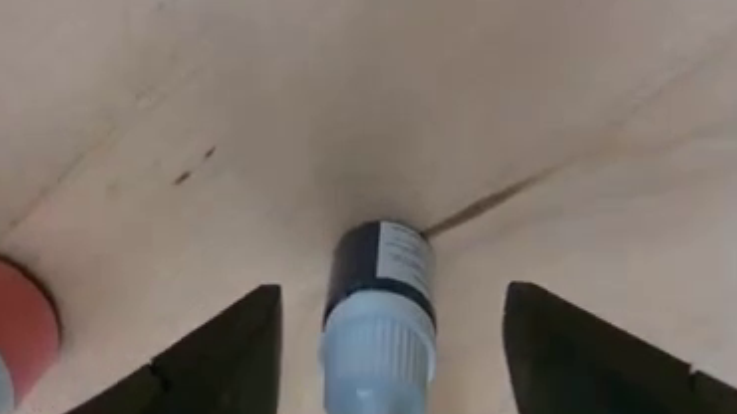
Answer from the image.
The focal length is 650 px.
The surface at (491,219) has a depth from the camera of 12.7 cm.
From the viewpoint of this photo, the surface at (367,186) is 12.4 cm away.
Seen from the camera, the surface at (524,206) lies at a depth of 12.6 cm.
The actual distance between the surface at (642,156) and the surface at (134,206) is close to 9.7 cm.
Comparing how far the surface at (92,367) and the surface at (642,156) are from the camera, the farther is the surface at (92,367).
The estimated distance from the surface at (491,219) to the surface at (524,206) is 0.7 cm.
